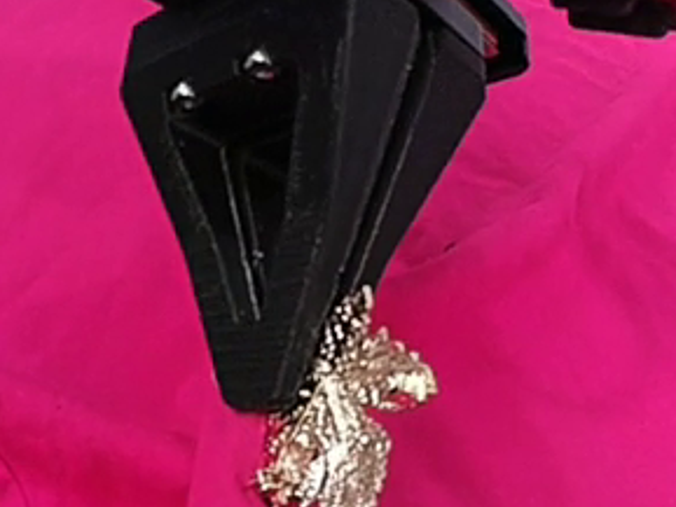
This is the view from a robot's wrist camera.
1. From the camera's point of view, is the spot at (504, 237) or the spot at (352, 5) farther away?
I think the spot at (504, 237).
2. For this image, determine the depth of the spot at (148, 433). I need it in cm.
Around 19.1 centimetres.
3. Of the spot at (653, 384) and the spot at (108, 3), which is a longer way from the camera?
Farther: the spot at (108, 3)
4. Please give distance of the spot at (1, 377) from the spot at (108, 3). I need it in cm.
Close to 23.8 centimetres.
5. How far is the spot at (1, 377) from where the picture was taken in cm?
I'd estimate 19.8 centimetres.
